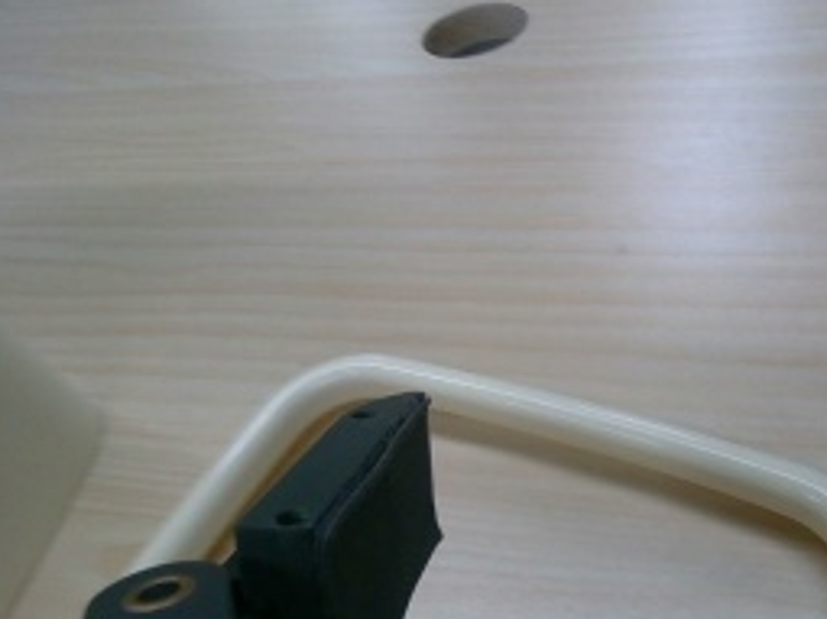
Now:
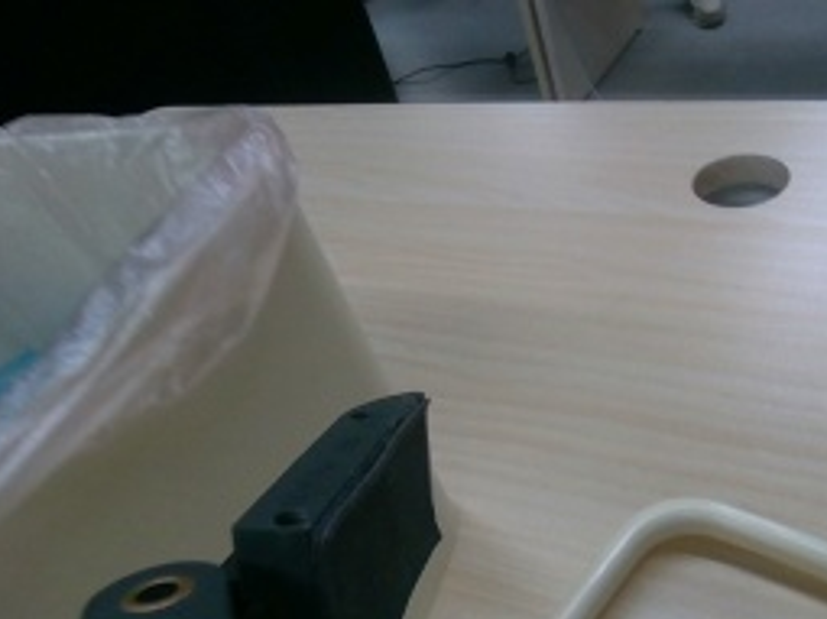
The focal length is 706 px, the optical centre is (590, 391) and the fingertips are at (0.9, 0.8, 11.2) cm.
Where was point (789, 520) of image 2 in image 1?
[480, 368]
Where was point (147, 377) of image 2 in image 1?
out of view
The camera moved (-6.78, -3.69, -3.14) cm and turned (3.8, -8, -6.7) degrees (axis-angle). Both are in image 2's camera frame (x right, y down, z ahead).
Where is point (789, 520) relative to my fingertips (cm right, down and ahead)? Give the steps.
Same point in image 1: (480, 368)
Lens distortion: small
With the camera's turn undone = (480, 368) rotated by (-3.8, 8, 6.7) degrees = (580, 408)
Disparity in x = 580 - 789 = -209 px
Pixels from centre = 580 - 590 = -10 px
Depth = (focal length * move right - pixels from centre * move ahead) / disparity = (706 * (-6.78) - (-10) * (-3.14)) / (-209) = (-4786.68 - 31.4) / (-209) = -4818.08 / (-209) = 23.1 cm
Right of the camera = (x - centre x) * depth / focal length = (789 - 590) * 23.1 / 706 = 6.5 cm
Down from the camera = (y - centre y) * depth / focal length = (520 - 391) * 23.1 / 706 = 4.2 cm
From the fingertips = (right, down, depth) - fingertips = (6.5, 4.2, 23.1) - (0.9, 0.8, 11.2) = (5.6, 3.4, 11.9) cm
Between the fingers? no
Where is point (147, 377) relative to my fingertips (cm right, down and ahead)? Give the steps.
Same point in image 1: out of view, so can't triangulate
Depth ≈ 12.1 cm
Right of the camera = (x - centre x) * depth / focal length = (147 - 590) * 12.1 / 706 = -7.6 cm
Down from the camera = (y - centre y) * depth / focal length = (377 - 391) * 12.1 / 706 = -0.2 cm
From the fingertips = (right, down, depth) - fingertips = (-7.6, -0.2, 12.1) - (0.9, 0.8, 11.2) = (-8.5, -1.0, 0.9) cm
Between the fingers? no
